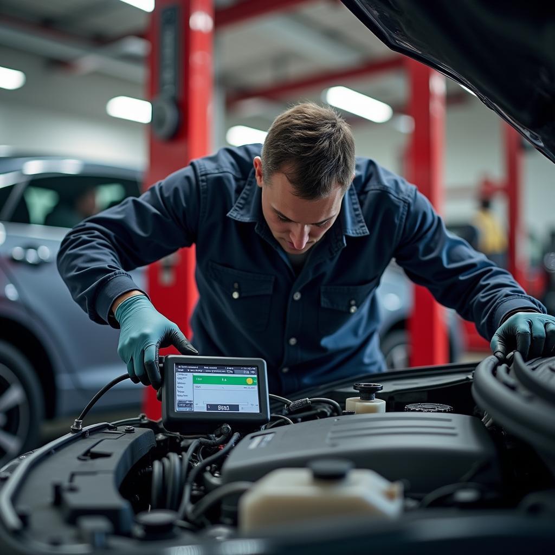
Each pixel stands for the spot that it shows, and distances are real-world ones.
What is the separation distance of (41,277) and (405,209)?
64.8 inches

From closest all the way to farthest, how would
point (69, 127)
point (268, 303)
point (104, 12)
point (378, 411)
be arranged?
point (378, 411) < point (268, 303) < point (104, 12) < point (69, 127)

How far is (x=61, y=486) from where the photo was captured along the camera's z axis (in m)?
0.69

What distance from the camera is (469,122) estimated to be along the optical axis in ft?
36.4

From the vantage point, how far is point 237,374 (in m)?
1.09

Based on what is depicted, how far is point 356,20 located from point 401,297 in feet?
13.6

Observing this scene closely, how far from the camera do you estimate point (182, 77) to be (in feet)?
9.29

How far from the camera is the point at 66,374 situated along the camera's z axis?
8.70 feet

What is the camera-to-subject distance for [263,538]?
52cm

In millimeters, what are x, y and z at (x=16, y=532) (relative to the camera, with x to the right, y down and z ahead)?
(-253, 247, 591)

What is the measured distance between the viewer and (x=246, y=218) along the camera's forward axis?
4.99ft

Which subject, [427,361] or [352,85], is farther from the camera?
[352,85]

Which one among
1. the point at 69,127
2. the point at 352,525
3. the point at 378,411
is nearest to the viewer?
the point at 352,525

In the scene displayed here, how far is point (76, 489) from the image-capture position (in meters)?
0.70

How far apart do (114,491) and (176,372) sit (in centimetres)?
37

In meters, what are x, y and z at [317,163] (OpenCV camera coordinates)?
(0.08, -0.24, 1.26)

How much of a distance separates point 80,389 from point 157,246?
1.40 meters

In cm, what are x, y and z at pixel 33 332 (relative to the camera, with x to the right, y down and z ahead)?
(-102, 23, 254)

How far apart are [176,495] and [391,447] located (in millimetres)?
290

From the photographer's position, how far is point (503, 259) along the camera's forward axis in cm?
736

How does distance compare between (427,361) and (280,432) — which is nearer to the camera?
(280,432)

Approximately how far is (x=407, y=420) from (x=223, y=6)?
4.98 m
